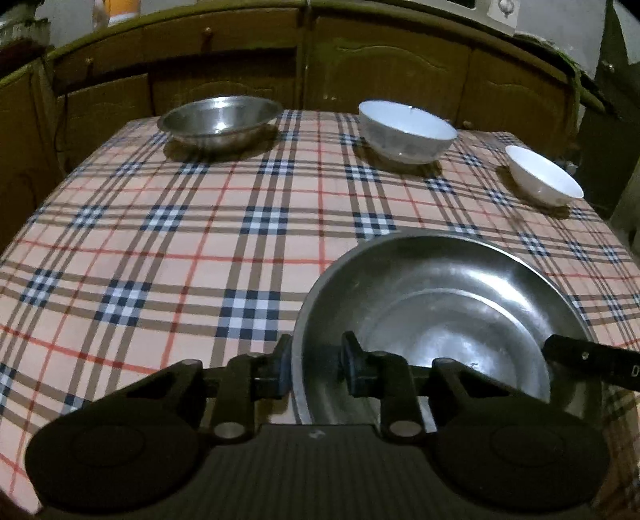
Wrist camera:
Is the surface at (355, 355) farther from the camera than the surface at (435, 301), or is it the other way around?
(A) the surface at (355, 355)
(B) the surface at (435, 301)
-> (B) the surface at (435, 301)
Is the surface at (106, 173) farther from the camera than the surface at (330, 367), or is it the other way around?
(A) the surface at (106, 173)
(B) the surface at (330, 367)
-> (A) the surface at (106, 173)
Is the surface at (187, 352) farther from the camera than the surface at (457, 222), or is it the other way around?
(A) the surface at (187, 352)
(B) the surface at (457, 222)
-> (B) the surface at (457, 222)
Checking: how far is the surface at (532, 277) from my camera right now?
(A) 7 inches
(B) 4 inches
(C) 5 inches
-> (A) 7 inches
